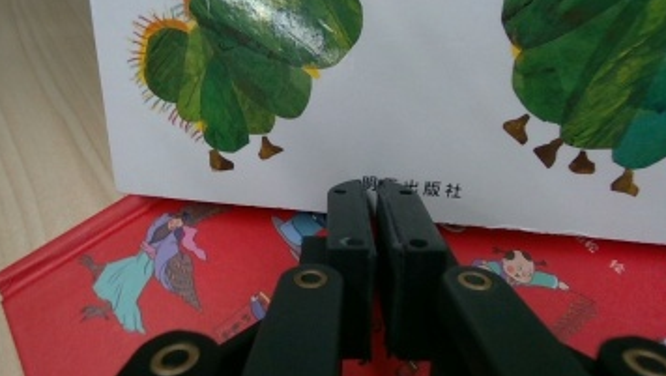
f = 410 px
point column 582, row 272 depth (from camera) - 104 mm
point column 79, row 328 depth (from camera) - 103 mm
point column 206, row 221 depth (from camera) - 116 mm
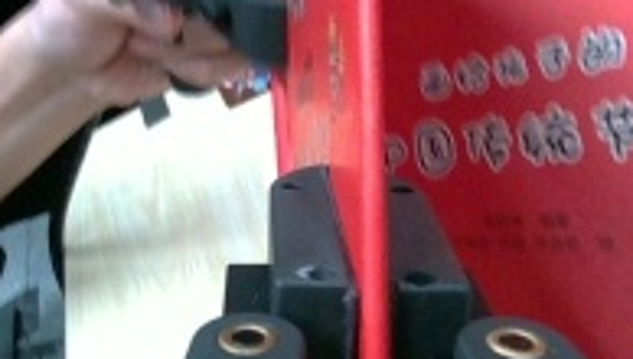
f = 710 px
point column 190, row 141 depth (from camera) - 490 mm
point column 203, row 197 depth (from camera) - 441 mm
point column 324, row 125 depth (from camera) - 118 mm
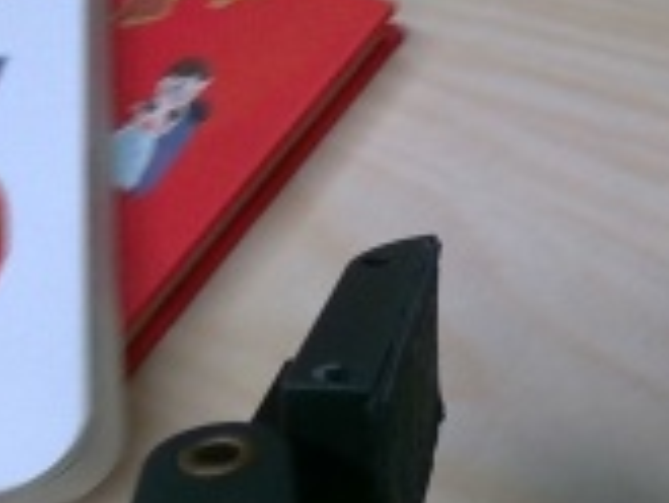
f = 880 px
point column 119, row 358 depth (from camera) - 145 mm
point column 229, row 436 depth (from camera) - 72 mm
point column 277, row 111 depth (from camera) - 163 mm
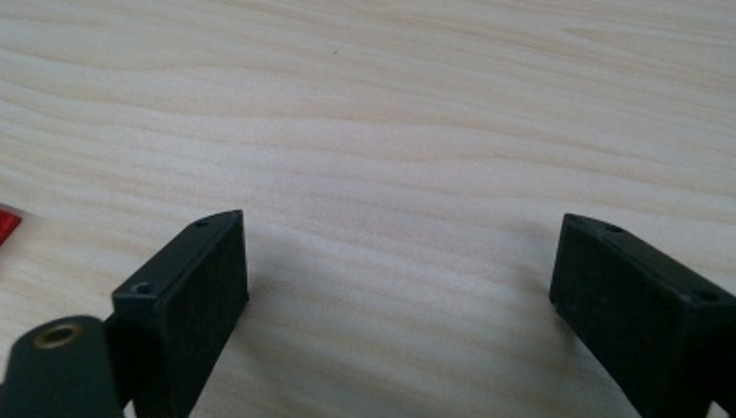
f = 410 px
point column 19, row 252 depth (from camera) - 106 mm
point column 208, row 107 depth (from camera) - 132 mm
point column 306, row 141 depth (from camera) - 126 mm
